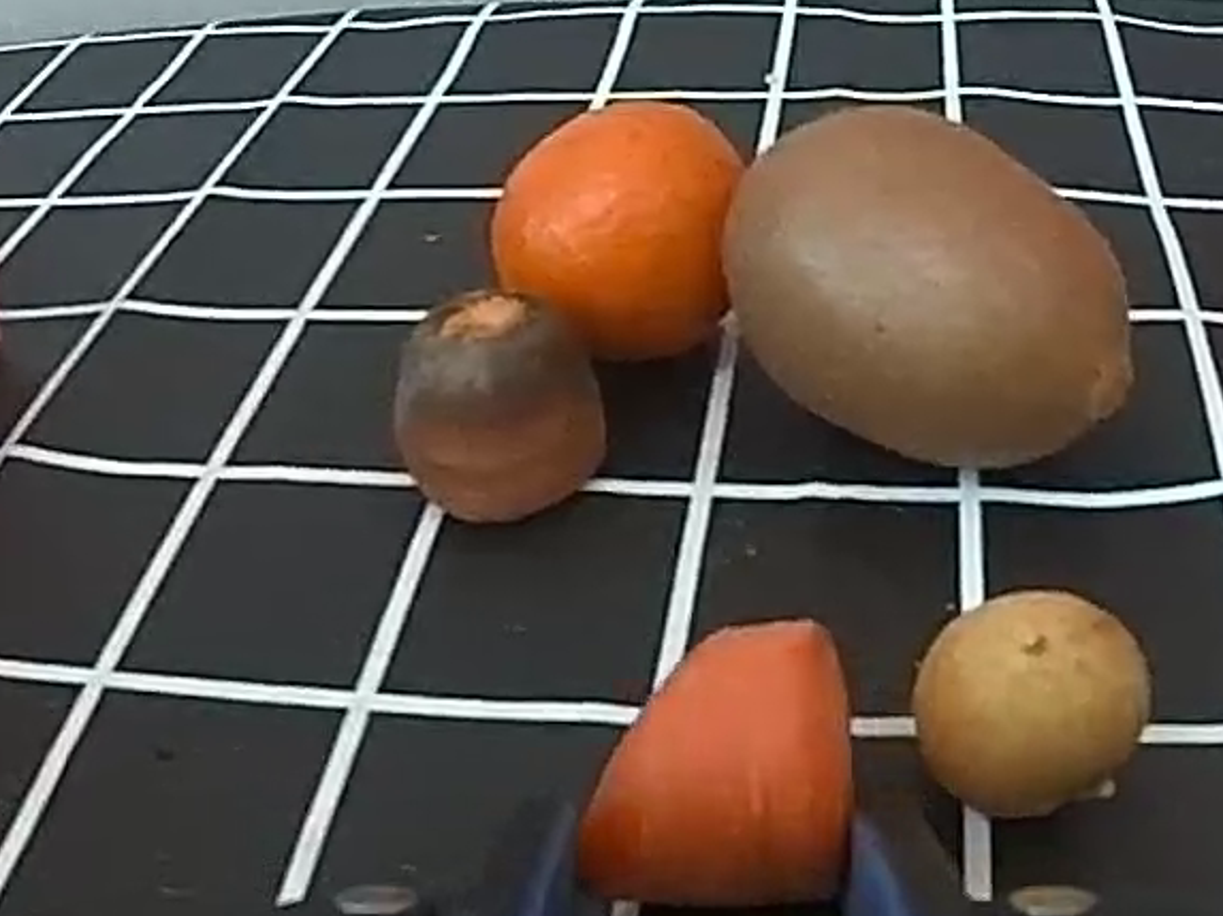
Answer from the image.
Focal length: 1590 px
[request] Standing equally far from each, which of the small round fruit near (1027, 686) or the kiwi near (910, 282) would call for the longer focal length to fill the shot?
[reply] the small round fruit
[request] If the robot grabbed the small brown fruit near (494, 387) when it meant to grab the kiwi, did it err to the right or left?
[reply] left
[request] If the kiwi rested centered on top of the small round fruit near (1027, 686), would it hide the small round fruit near (1027, 686) from a camera looking straight down?
[reply] yes
[request] If the image were rotated by 180 degrees, would the small brown fruit near (494, 387) lie to the right or left of the kiwi?
[reply] right
[request] If this picture were rotated 90 degrees clockwise, which of the small round fruit near (1027, 686) or the kiwi would be further left?
[reply] the small round fruit
